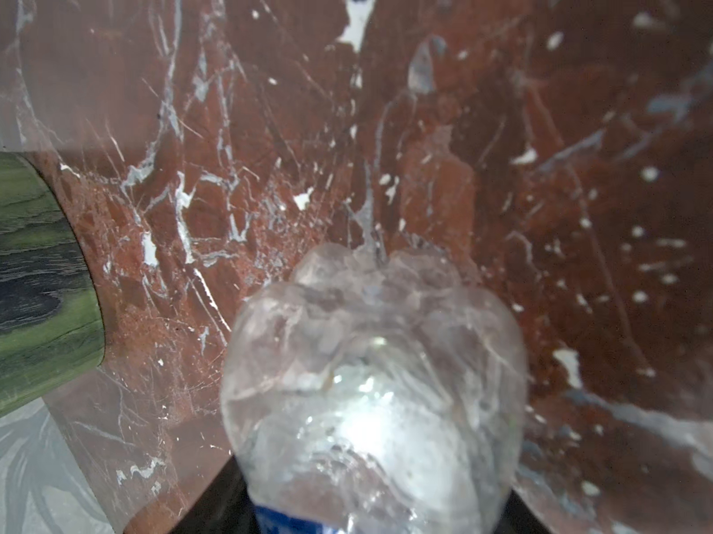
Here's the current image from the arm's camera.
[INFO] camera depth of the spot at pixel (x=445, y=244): 8 cm
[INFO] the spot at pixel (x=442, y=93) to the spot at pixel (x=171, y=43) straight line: 11 cm
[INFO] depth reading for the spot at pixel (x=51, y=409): 47 cm
